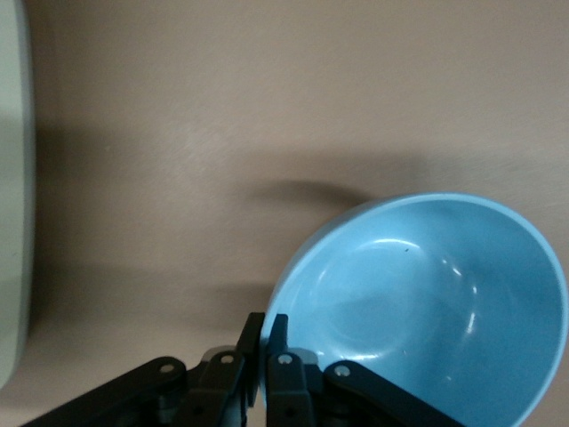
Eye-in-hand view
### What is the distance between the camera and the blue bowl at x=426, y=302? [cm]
It's roughly 18.1 cm from the lens.

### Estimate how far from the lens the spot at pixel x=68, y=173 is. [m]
The spot at pixel x=68, y=173 sits about 0.181 m away.

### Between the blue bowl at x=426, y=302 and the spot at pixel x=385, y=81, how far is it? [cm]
Best guess: 11.8 cm.

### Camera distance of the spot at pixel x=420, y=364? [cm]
That's 17.8 cm.

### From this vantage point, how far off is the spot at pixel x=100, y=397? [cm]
Its depth is about 9.9 cm.

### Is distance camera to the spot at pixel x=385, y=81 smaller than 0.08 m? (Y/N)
N

